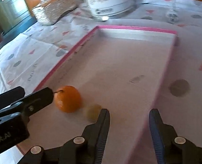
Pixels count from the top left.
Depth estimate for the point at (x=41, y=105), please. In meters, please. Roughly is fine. roughly 0.14 m
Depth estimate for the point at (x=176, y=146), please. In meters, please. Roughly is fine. roughly 0.07 m
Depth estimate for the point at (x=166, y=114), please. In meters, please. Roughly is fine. roughly 0.17 m
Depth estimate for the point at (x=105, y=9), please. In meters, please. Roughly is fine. roughly 0.39 m
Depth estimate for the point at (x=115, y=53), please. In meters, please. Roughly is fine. roughly 0.28 m
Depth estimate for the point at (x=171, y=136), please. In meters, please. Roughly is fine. roughly 0.08 m
